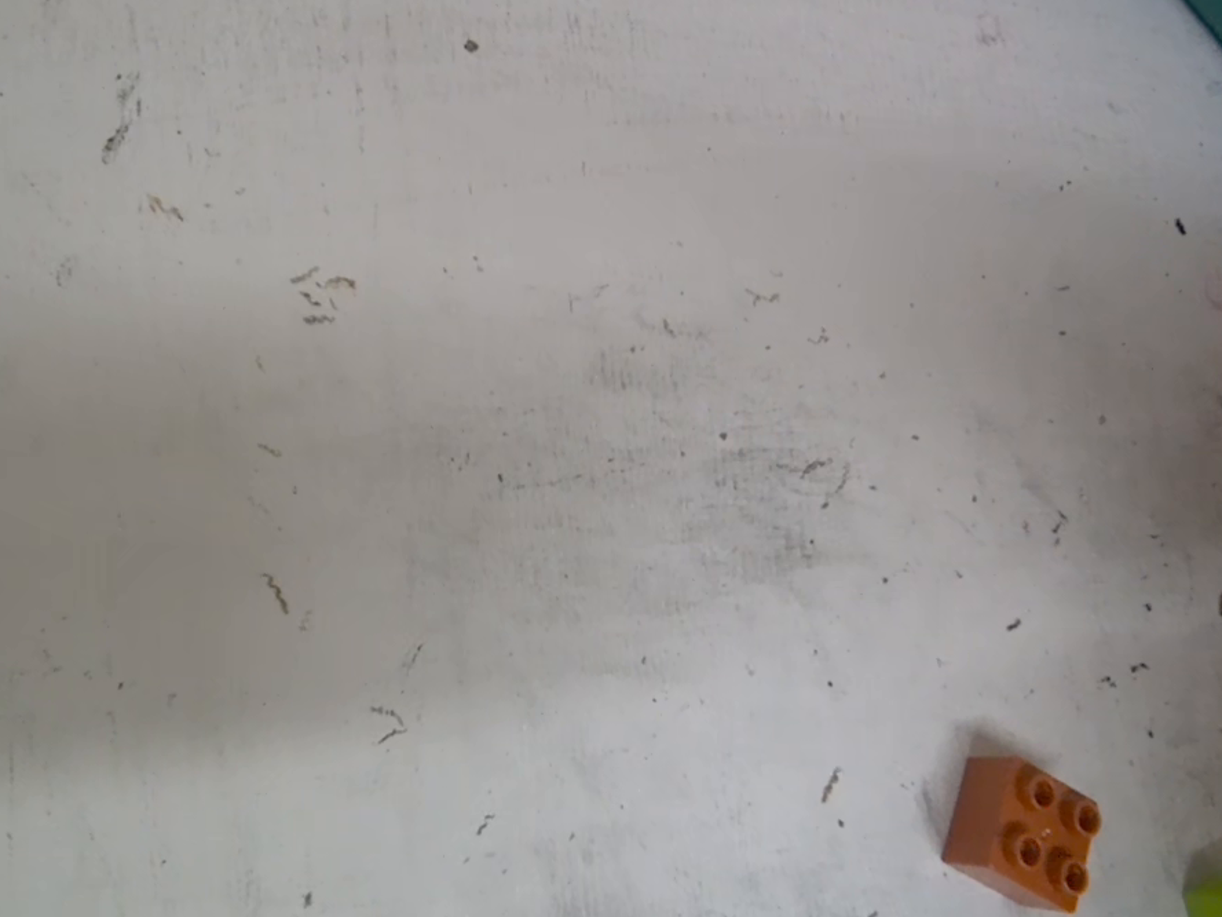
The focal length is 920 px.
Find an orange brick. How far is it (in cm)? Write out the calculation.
Position in the image: (1020, 815)
Endpoints: (1008, 895), (1041, 770)
Apparent size = sqrt((1041 - 1008)**2 + (895 - 770)**2) = 129 px
Real size ~ 3.5 cm
Depth = focal length * real size / apparent size = 920 * 3.5 / 129 = 25.0 cm
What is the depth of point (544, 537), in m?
0.255
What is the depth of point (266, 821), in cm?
22.1
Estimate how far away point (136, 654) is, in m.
0.220
